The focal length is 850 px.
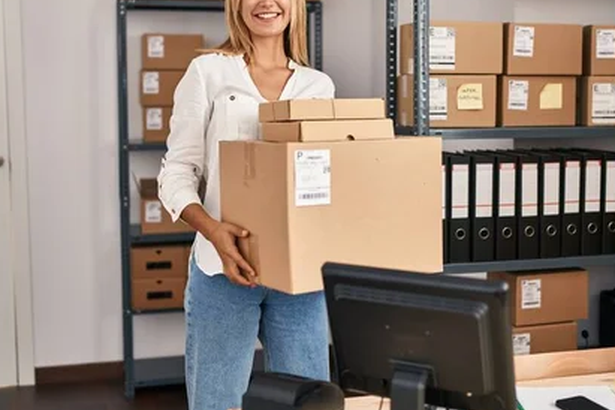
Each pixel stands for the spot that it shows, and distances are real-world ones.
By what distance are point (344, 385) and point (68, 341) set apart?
9.41 ft

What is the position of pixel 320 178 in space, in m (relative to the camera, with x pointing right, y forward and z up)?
(0.03, 1.61, 0.05)

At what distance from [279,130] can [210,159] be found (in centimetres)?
30

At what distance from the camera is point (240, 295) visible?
189 cm

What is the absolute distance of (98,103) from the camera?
3.82 metres

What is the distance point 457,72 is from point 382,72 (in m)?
1.35

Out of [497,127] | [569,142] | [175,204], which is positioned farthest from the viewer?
[569,142]

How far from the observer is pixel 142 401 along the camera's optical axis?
3674mm

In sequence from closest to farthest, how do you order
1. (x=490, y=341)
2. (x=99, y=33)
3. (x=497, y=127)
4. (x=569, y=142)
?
(x=490, y=341)
(x=497, y=127)
(x=569, y=142)
(x=99, y=33)

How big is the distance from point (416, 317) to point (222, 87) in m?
0.92

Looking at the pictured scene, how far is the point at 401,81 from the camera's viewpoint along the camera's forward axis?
272cm

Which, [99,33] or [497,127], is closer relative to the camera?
[497,127]

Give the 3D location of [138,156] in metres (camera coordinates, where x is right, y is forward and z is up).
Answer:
(-0.76, 3.85, 0.22)

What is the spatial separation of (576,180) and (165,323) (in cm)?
207

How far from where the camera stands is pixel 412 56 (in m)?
2.59

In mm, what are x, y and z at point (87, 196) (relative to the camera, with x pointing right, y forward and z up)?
(-995, 3874, 38)

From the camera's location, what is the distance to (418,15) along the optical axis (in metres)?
2.50

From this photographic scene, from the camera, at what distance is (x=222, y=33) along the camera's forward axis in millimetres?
3823

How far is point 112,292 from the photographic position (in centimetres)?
395

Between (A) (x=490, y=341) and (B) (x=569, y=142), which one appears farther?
(B) (x=569, y=142)

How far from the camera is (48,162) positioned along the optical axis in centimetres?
383

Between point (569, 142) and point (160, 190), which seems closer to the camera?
point (160, 190)

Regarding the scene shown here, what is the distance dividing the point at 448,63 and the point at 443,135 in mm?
220
